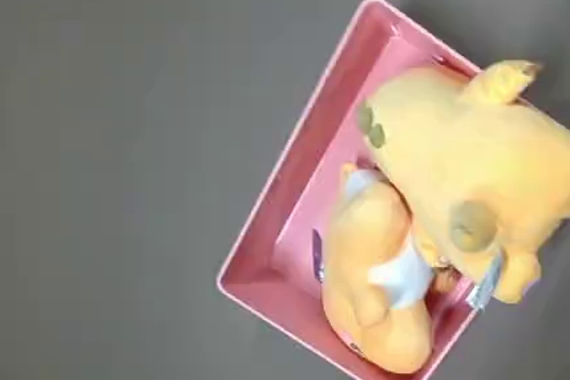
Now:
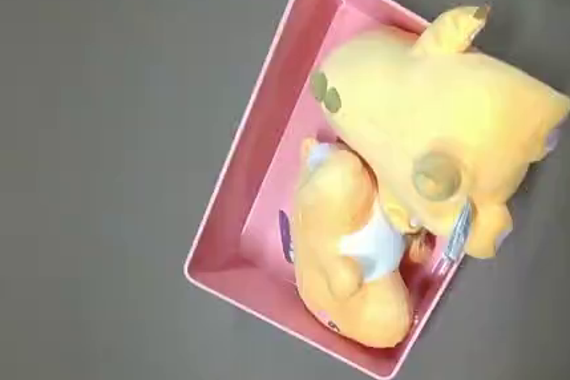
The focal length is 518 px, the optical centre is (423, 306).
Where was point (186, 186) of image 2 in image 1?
[225, 197]
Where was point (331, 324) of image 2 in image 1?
[353, 346]
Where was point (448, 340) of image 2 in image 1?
[465, 370]
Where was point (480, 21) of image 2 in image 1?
[529, 78]
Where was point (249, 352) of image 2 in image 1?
[269, 361]
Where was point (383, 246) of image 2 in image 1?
[411, 277]
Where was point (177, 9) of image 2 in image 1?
[234, 28]
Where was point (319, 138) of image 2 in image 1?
[358, 164]
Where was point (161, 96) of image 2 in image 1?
[210, 109]
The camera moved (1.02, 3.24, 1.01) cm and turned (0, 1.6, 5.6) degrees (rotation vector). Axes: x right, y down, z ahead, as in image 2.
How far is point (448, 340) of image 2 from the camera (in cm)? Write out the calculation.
Match in image 1: (465, 370)
Lens distortion: small
Without the rotation = (465, 370) rotated by (0, -1.6, -5.6) degrees = (457, 366)
Disparity in y = 366 - 340 = 26 px
Pixels from centre = 366 - 306 = 60 px
Depth = (focal length * move down - pixels from centre * move ahead) / disparity = (518 * 3.24 - 60 * 1.01) / 26 = (1678.32 - 60.6) / 26 = 1617.72 / 26 = 62.2 cm
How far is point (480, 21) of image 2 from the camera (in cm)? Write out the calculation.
Match in image 1: (529, 78)
Lens distortion: small
Without the rotation = (529, 78) rotated by (0, -1.6, -5.6) degrees = (491, 71)
Disparity in y = 71 - 21 = 50 px
Pixels from centre = 71 - 306 = -235 px
Depth = (focal length * move down - pixels from centre * move ahead) / disparity = (518 * 3.24 - (-235) * 1.01) / 50 = (1678.32 - (-237.35)) / 50 = 1915.67 / 50 = 38.3 cm
